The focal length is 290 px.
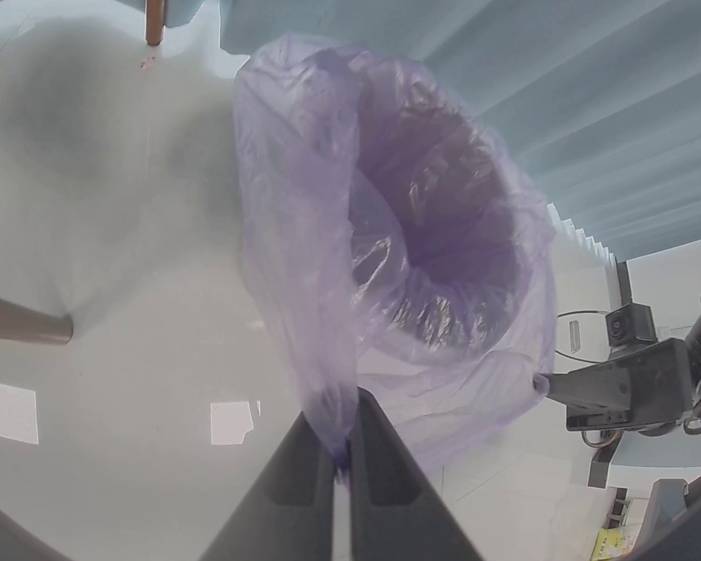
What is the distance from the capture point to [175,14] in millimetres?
265

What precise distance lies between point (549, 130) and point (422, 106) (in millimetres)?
446

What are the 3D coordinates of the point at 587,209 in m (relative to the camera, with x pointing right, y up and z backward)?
(0.930, 0.248, -0.926)

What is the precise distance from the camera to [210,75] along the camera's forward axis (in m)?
0.34

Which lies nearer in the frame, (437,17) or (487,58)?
(437,17)

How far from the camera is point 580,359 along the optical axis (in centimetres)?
96.1

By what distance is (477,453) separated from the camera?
544mm

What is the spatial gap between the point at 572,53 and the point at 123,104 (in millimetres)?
637

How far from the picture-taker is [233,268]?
34.2 centimetres

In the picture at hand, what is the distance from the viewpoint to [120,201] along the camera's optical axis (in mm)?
272

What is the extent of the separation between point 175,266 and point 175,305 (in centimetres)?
4.5

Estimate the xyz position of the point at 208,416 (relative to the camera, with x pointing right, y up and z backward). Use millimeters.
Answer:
(-160, -159, -298)

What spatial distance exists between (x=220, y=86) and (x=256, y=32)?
9.9 cm

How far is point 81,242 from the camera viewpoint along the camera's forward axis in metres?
0.24

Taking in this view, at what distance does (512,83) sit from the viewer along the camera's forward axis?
0.36 m

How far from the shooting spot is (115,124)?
0.27m

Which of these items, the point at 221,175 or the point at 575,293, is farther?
the point at 575,293

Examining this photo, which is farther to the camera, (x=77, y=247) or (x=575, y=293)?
(x=575, y=293)

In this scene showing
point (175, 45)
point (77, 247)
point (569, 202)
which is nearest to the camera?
point (77, 247)

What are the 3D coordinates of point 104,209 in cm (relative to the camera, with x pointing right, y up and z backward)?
(-28.4, 7.4, -26.1)

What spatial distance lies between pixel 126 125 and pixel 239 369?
345 mm

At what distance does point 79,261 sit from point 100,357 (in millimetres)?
108

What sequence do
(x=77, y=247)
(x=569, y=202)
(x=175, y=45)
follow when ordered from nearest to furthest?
(x=77, y=247) → (x=175, y=45) → (x=569, y=202)
